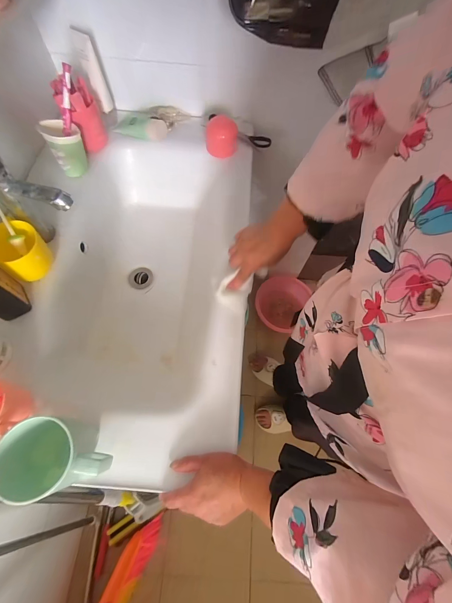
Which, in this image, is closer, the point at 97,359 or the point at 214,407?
the point at 214,407

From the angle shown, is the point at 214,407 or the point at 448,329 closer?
the point at 448,329

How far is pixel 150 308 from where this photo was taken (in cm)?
65.4

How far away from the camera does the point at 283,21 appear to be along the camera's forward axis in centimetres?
42.7

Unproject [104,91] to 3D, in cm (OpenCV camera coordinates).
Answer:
(-28.4, -49.0, 61.5)

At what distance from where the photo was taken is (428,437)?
0.148 meters

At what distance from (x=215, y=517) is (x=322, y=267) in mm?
1143

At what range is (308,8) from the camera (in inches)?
16.52

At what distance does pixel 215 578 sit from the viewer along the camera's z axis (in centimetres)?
94.7

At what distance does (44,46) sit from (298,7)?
0.542m

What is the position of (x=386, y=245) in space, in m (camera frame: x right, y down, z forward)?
(0.116, -0.040, 0.190)

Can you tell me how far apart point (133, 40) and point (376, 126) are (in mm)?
592

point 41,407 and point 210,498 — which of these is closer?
point 210,498

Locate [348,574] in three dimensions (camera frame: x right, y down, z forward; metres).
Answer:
(0.093, 0.207, 0.199)

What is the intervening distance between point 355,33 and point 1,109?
0.610 metres

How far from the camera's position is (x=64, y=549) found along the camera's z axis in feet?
2.669

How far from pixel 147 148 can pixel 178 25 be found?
0.773 feet

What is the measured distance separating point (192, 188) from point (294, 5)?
386mm

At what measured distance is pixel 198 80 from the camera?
640mm

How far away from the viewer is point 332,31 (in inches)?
16.02

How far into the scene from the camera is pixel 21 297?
0.446m

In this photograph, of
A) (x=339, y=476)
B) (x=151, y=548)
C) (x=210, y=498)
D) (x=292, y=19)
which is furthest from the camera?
(x=151, y=548)

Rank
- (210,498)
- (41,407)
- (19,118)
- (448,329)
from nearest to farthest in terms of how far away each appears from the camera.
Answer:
(448,329)
(210,498)
(41,407)
(19,118)
